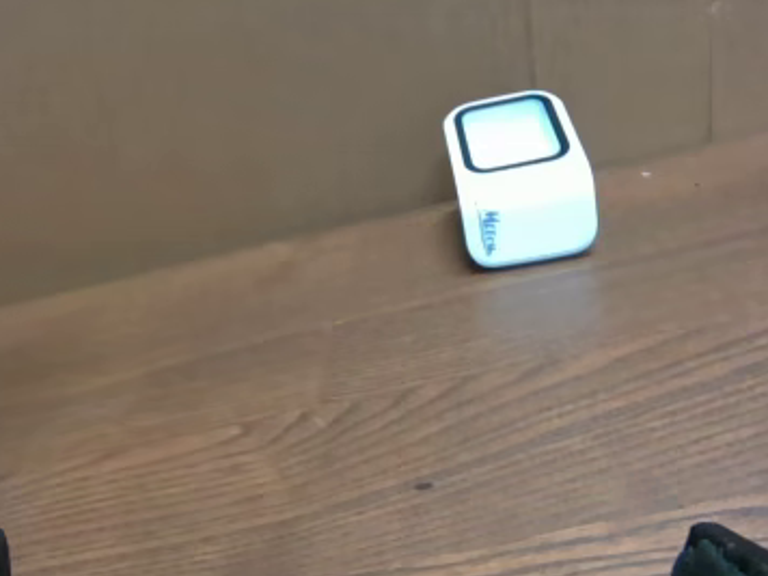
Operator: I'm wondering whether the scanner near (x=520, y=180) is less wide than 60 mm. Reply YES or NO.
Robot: NO
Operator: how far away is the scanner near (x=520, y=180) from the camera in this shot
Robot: 470 mm
